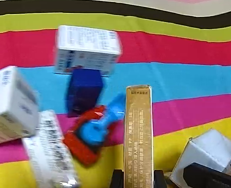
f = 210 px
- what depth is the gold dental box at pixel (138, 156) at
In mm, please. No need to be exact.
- 99 mm
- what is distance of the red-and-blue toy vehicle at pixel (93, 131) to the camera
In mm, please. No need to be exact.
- 165 mm
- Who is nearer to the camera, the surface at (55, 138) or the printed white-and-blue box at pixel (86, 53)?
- The surface at (55, 138)
